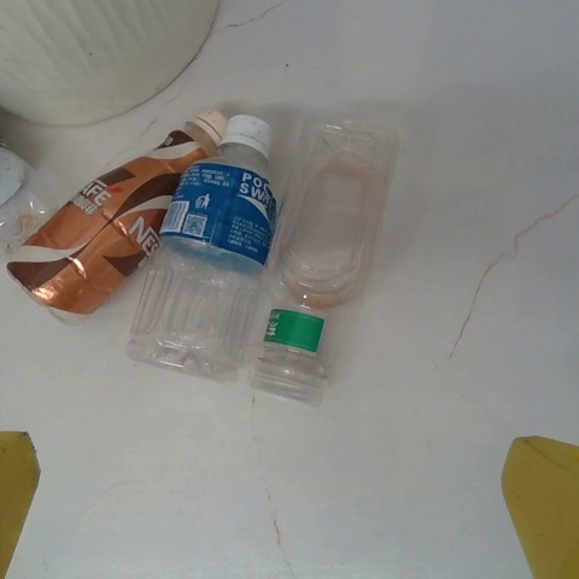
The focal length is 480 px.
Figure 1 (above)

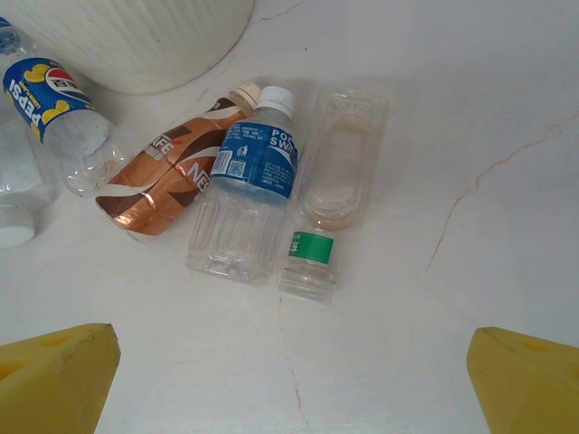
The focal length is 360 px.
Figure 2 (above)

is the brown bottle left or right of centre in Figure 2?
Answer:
left
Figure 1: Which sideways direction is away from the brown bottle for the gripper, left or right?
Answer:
right
